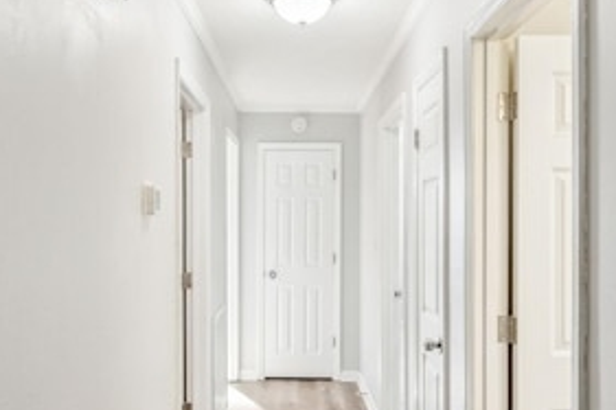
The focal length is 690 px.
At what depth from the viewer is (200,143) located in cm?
365

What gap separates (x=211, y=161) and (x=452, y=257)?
189cm

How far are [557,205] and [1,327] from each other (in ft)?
5.48

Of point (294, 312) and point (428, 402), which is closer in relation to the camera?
point (428, 402)

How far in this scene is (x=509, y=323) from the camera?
84.9 inches

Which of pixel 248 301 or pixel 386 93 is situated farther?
pixel 248 301

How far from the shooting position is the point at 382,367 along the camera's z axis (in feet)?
14.7

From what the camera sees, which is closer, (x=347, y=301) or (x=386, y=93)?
(x=386, y=93)

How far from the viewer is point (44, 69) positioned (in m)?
1.35

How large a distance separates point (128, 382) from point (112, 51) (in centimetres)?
95

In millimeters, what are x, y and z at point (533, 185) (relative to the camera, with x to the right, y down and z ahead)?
(701, -57, 2162)

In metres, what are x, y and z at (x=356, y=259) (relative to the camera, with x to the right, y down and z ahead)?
(0.41, 0.47, 5.82)

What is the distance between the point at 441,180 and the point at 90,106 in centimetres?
143

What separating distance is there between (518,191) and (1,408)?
63.5 inches

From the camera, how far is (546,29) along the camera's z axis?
2.23 metres

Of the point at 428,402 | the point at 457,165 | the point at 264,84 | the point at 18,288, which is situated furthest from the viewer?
the point at 264,84

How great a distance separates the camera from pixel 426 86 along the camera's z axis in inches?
117

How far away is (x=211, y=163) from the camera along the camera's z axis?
3.95 meters

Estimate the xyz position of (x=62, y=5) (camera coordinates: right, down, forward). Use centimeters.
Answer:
(-52, -42, 145)

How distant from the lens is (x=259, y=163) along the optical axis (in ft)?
19.1

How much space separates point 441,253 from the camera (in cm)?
264

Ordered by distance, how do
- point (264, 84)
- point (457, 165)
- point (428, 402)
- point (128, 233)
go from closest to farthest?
point (128, 233) → point (457, 165) → point (428, 402) → point (264, 84)

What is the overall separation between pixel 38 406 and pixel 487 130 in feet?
5.09
